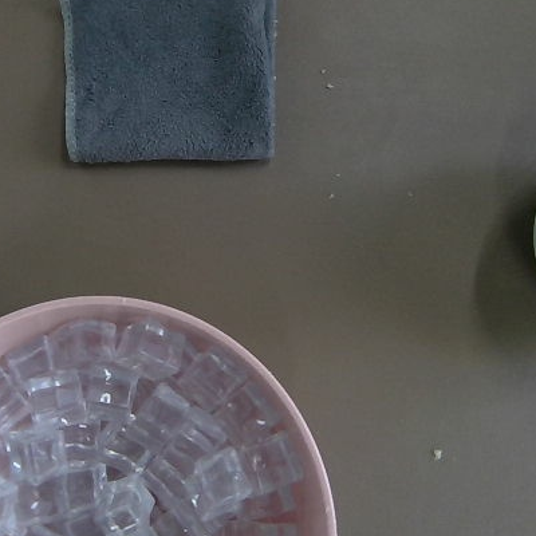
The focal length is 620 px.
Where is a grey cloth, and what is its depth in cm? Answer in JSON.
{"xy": [170, 50], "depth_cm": 37.4}
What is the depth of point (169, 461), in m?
0.29
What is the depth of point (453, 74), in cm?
37.9
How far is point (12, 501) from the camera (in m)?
0.29
